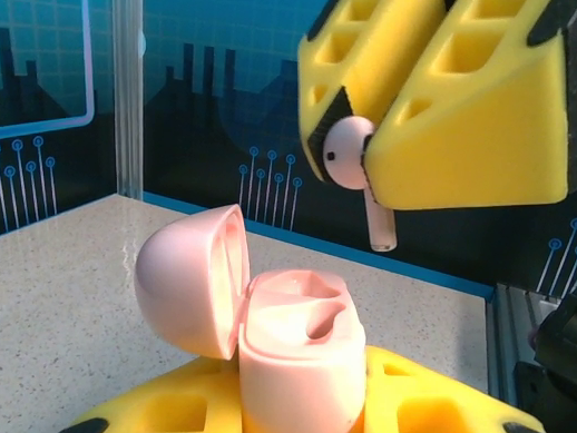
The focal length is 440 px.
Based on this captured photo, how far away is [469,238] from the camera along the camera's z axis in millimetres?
699

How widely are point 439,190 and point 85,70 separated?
0.822 m

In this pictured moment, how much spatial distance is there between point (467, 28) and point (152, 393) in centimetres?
8.6

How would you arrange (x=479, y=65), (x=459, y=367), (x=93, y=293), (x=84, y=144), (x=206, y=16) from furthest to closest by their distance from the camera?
(x=84, y=144)
(x=206, y=16)
(x=93, y=293)
(x=459, y=367)
(x=479, y=65)

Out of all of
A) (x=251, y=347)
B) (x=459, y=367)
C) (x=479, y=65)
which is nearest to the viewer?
(x=251, y=347)

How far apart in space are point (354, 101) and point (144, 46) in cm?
82.9

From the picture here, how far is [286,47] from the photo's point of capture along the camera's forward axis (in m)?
0.721

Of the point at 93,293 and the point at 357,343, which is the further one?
the point at 93,293

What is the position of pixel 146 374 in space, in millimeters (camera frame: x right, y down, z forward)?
(-142, 158, 435)

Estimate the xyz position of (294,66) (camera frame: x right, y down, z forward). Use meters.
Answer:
(0.011, -0.252, 0.725)

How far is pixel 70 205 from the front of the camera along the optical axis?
31.91 inches

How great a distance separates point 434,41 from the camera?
8.6 centimetres

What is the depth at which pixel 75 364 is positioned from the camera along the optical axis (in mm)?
436

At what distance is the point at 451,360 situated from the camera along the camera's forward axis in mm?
505

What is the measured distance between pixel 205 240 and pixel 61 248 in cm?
66.6

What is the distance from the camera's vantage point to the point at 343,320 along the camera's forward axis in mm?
70

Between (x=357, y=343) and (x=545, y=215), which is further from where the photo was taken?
(x=545, y=215)

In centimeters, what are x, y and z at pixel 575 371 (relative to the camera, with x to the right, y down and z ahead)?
(23.8, 12.8, 35.1)

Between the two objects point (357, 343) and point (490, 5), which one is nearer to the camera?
point (357, 343)

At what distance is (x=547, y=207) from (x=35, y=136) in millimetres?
814

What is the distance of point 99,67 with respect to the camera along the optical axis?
2.603 feet

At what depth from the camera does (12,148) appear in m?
0.678

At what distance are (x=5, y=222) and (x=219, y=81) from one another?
0.425 m
